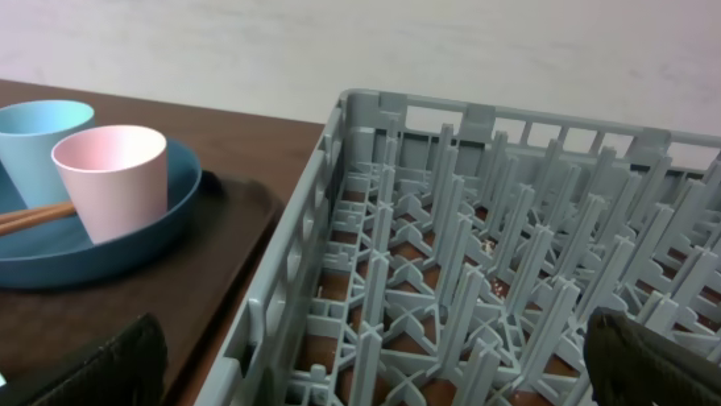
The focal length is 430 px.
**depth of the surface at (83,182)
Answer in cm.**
29.4 centimeters

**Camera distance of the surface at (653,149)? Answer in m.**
0.432 meters

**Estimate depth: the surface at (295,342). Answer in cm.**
27.0 centimeters

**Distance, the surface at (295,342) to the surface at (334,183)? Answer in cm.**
15.5 centimeters

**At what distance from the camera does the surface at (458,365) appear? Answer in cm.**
27.0 centimeters

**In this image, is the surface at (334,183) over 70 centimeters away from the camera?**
No

